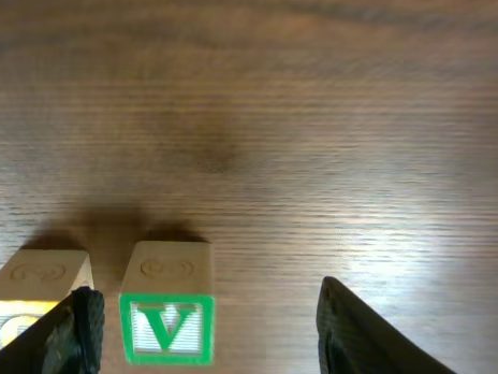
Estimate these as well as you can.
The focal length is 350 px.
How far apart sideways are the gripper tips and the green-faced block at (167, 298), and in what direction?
0.3 inches to the left

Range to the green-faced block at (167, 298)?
4.3 inches

